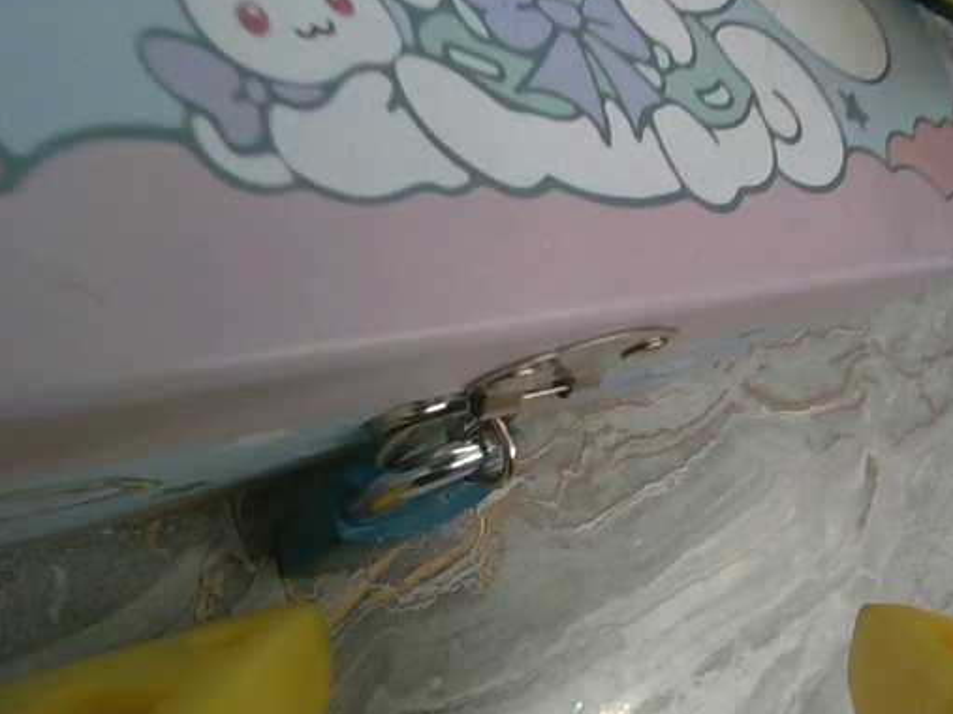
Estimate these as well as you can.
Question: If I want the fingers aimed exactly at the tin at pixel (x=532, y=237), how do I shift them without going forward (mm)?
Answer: 4 mm to the left and 57 mm up

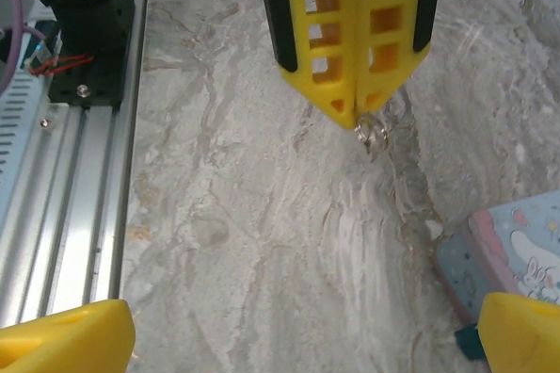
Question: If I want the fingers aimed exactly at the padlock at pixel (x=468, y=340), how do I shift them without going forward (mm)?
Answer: 136 mm to the right and 179 mm down

